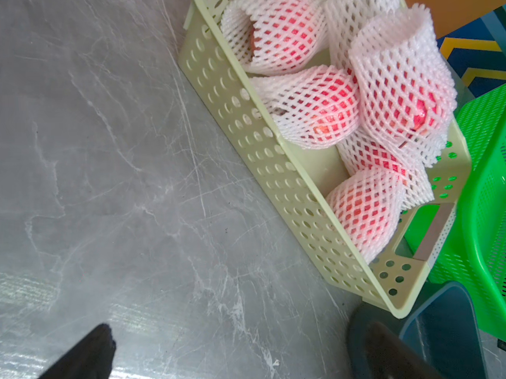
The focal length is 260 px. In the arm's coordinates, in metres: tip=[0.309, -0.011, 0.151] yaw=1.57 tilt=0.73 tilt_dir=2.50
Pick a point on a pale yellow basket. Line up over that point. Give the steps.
Pale yellow basket: at (296, 174)
Where the gripper would land: (163, 271)
Gap right in the image ≈ 0.082 m
Gap up in the image ≈ 0.072 m
Image right, in the arm's axes = (cos(yaw), sin(yaw)) = (cos(1.57), sin(1.57)) = (0.001, 1.000)
Image up, in the arm's axes = (-sin(yaw), cos(yaw)) = (-1.000, 0.001)
Move = gap right · image right + gap up · image up = 0.082 · (0.001, 1.000) + 0.072 · (-1.000, 0.001) = (-0.072, 0.082) m
Goal = tip + move = (0.309, -0.011) + (-0.072, 0.082) = (0.237, 0.071) m
Distance to move = √((-0.072)² + 0.082²) = 0.109 m
Lined up before the move (within 0.02 m)? 0.109 ≥ 0.02, so no
